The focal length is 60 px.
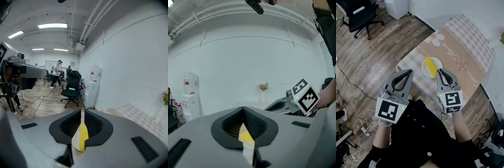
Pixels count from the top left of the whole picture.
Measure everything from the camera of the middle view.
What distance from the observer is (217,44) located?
918 mm

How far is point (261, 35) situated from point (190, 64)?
1.900 metres

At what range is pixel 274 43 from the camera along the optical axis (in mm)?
1086

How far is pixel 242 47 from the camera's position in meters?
0.993

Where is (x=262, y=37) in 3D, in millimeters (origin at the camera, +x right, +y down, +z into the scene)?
(290, -1038, 1049)

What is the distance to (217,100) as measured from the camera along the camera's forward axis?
3.108ft

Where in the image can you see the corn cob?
(247, 136)

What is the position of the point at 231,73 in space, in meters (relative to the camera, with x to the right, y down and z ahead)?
(-0.385, -0.204, 0.975)

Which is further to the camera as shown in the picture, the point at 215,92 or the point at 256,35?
the point at 256,35

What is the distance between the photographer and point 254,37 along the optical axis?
1024 mm

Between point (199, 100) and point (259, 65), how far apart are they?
1.518 m

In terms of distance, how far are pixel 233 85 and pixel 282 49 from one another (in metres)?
1.356

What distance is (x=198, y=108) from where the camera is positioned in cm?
83.4

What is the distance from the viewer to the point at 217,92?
3.104 ft

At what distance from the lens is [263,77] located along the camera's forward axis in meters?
1.054

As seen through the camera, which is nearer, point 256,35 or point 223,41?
point 223,41

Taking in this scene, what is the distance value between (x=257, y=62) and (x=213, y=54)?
96.6cm
